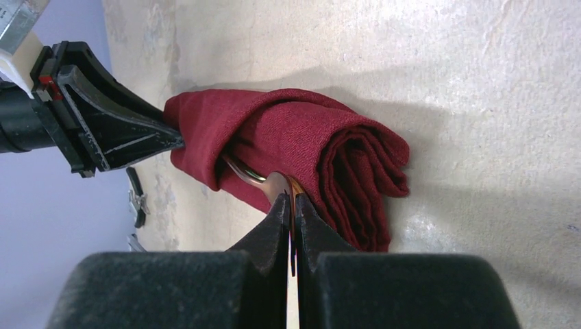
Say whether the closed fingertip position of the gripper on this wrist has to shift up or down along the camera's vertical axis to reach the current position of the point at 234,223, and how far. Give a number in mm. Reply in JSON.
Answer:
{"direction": "down", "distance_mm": 37}

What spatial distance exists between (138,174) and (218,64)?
34.3 centimetres

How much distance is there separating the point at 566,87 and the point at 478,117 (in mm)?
28

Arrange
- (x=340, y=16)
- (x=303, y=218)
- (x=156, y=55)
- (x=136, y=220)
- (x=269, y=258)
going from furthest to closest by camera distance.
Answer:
1. (x=136, y=220)
2. (x=156, y=55)
3. (x=340, y=16)
4. (x=303, y=218)
5. (x=269, y=258)

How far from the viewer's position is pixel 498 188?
120 millimetres

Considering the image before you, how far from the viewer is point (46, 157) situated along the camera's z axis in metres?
0.52

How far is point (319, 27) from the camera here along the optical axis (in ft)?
0.57

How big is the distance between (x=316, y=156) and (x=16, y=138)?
0.26m

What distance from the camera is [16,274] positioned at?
0.52 metres

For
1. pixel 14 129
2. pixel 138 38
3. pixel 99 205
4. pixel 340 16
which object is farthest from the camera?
pixel 99 205

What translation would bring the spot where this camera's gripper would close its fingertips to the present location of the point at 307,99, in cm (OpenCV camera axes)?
(0.8, -5.5, 1.8)

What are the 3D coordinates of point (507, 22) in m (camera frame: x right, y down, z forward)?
(0.078, -0.055, 0.109)

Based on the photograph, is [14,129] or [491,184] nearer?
[491,184]

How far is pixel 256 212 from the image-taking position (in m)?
0.26

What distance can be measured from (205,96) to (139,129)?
7.4 centimetres

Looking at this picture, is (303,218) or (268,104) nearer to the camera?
(303,218)

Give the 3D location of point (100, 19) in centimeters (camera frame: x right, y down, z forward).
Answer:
(-35.9, -27.5, 53.9)

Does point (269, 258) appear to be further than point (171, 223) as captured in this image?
No

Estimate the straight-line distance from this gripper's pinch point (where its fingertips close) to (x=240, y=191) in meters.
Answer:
0.09

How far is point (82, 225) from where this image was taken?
57.7 cm

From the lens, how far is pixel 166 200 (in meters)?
0.43

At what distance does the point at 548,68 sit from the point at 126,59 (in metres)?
0.52

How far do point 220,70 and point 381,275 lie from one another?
26.0 cm

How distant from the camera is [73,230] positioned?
568 millimetres

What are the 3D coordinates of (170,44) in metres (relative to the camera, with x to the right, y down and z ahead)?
(-0.141, -0.139, 0.330)

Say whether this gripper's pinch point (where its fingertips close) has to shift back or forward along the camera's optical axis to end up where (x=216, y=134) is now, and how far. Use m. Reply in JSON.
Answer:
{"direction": "forward", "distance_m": 0.056}

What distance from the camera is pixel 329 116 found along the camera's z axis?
14.4 cm
